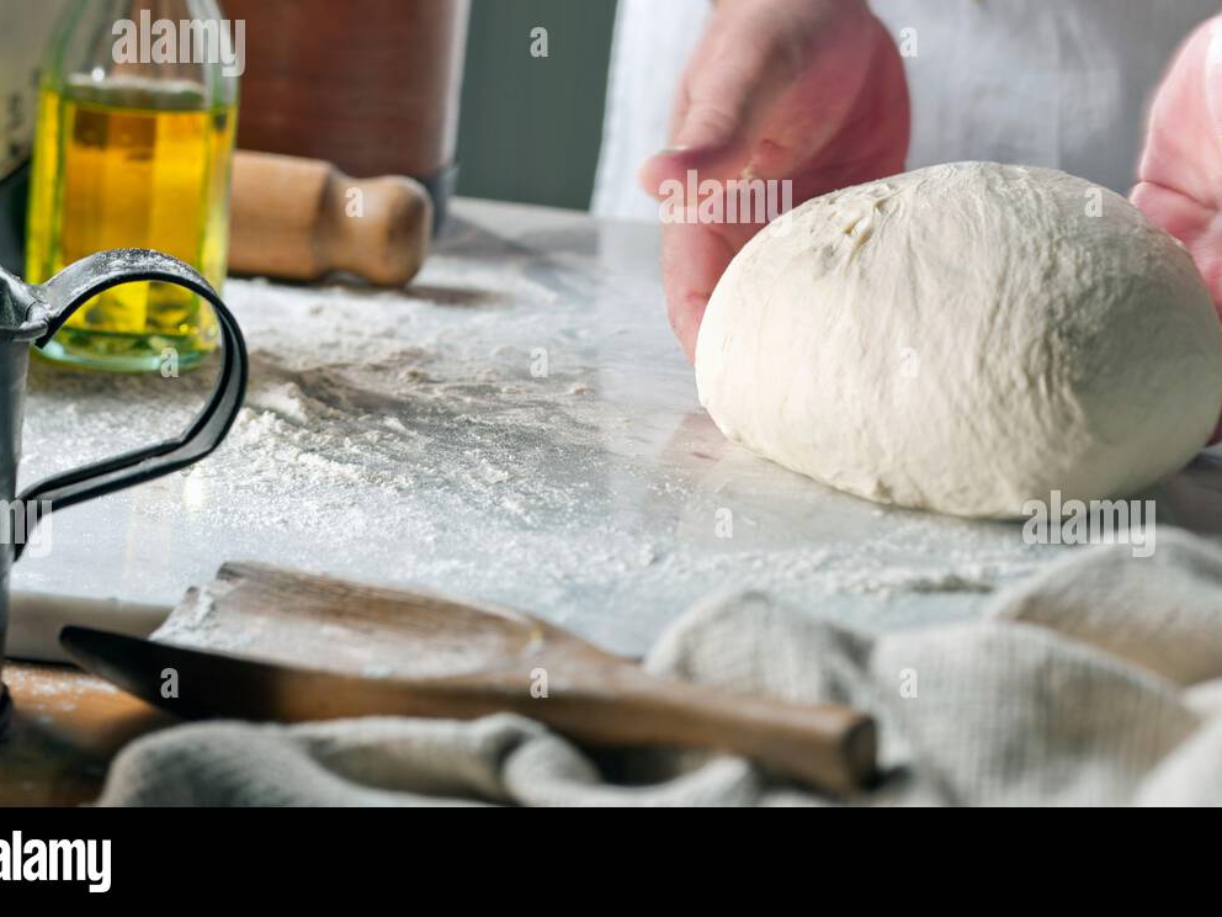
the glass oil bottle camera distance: 1.3 m
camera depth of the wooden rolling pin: 1.4 m
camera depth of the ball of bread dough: 1.1 m
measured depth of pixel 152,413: 1.2 m
